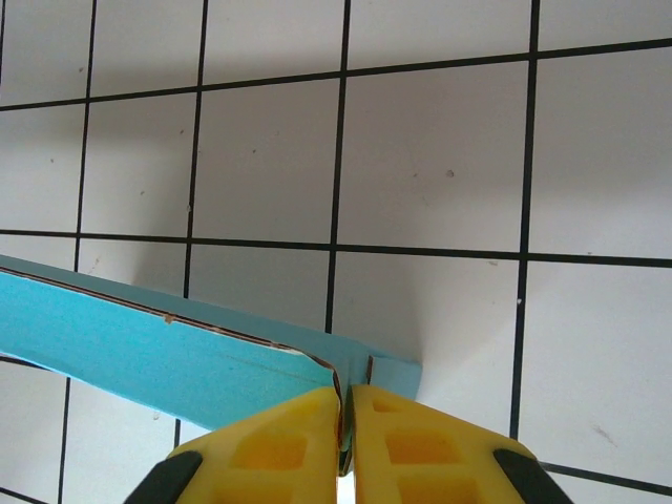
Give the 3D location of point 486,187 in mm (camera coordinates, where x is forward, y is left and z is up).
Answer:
(210, -77, 35)

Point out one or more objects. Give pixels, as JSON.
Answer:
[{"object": "box", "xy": [126, 347]}]

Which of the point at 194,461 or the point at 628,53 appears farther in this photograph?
the point at 628,53

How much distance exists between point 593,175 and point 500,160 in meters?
0.043

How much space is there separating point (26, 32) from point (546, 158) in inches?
15.50

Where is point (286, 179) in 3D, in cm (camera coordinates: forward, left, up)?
(24.8, 3.0, 4.6)

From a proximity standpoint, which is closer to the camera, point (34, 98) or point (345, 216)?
point (345, 216)

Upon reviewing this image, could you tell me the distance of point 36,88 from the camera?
1.059 ft

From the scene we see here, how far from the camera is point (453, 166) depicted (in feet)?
0.709

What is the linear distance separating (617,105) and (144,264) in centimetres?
28.7

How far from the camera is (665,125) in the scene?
0.610 ft

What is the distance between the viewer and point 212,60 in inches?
10.57

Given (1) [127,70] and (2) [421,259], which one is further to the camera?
(1) [127,70]

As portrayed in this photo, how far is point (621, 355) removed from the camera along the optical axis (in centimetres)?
18.8

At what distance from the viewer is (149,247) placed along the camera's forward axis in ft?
0.920

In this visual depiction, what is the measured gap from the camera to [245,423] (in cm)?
7.3

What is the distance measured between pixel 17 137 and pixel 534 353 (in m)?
0.400

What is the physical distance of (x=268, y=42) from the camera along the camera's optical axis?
0.836 feet
